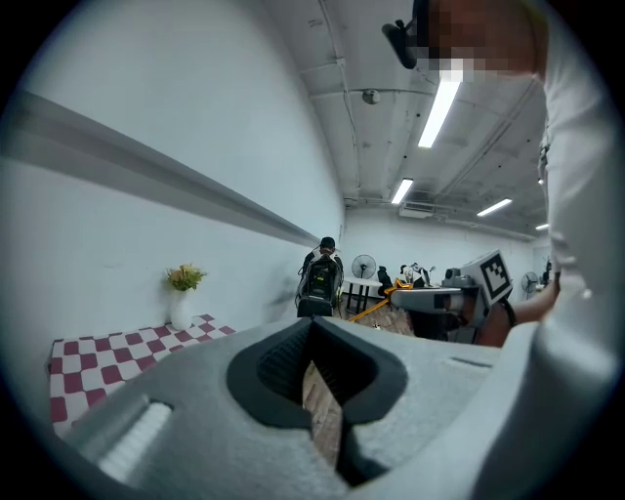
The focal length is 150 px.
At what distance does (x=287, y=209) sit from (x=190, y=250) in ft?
2.742

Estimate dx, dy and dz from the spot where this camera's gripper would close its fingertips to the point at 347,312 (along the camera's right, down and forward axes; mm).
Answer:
(785, 1431, 3075)

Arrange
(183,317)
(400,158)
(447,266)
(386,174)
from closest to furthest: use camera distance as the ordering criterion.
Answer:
(183,317), (400,158), (386,174), (447,266)

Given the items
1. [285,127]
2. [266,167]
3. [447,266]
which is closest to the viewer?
[266,167]

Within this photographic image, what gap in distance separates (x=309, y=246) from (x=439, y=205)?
13.708ft

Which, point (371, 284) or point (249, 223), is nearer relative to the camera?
point (249, 223)

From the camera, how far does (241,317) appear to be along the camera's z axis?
105.6cm

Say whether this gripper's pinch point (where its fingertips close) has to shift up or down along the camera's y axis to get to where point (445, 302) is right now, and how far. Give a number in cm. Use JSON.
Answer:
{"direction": "down", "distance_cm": 2.3}

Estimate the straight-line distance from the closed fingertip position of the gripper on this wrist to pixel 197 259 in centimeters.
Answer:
86.8

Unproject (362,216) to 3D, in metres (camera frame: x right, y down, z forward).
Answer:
(1.724, -1.112, 4.864)

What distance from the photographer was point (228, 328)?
67.1cm

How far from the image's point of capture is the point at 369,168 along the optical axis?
2.964m

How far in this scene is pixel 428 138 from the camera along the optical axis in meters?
1.334

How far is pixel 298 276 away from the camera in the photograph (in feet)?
6.792

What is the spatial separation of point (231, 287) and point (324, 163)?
2.178 meters

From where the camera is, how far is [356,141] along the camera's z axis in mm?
2255

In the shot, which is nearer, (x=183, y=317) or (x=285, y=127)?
(x=183, y=317)

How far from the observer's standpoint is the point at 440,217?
3.776 metres

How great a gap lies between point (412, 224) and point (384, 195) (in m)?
1.446

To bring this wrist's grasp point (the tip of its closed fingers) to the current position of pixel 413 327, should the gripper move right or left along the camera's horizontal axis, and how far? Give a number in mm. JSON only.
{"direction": "right", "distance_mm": 160}

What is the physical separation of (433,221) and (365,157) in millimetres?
3459

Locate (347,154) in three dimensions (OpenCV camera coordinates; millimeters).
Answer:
(659, -1797, 2507)

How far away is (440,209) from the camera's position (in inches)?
143.90

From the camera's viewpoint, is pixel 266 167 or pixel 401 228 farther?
pixel 401 228

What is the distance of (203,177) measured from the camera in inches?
21.50

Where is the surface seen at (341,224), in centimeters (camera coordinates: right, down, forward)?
(85.6, -73.2, 432.5)

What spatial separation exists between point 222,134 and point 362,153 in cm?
280.7
